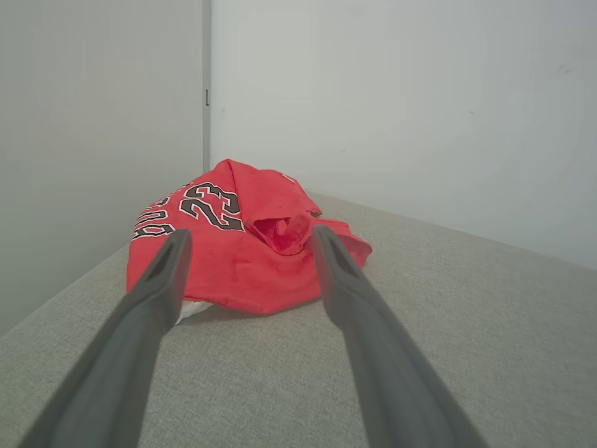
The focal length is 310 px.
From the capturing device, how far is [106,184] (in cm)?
50.0

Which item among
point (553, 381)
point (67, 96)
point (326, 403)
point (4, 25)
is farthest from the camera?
point (67, 96)

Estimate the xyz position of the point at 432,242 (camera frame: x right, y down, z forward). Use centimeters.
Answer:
(17.9, 2.5, 43.1)

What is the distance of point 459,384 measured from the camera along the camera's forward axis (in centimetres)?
24.0

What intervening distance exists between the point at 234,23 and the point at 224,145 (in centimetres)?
27.0

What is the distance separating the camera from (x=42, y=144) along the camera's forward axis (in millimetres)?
381

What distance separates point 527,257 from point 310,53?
1.683ft

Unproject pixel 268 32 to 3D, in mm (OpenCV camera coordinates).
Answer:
(-62, -395, 610)

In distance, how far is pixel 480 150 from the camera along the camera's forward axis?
589mm

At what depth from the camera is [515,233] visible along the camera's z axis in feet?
2.054

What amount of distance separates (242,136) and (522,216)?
60.6 cm

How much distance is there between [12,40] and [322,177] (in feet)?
1.881

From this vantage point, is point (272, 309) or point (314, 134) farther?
point (314, 134)

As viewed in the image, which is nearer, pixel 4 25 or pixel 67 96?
pixel 4 25

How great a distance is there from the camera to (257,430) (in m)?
0.195

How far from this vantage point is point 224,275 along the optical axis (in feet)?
0.884

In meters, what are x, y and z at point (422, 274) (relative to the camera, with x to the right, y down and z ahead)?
(0.136, 0.056, 0.354)

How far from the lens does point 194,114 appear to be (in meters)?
0.671

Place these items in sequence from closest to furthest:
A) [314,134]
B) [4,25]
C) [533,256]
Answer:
[4,25] → [533,256] → [314,134]

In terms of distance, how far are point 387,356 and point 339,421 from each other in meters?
0.178

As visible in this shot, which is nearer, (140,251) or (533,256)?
(140,251)

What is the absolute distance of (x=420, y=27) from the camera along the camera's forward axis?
536mm

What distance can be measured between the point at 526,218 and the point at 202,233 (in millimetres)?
609
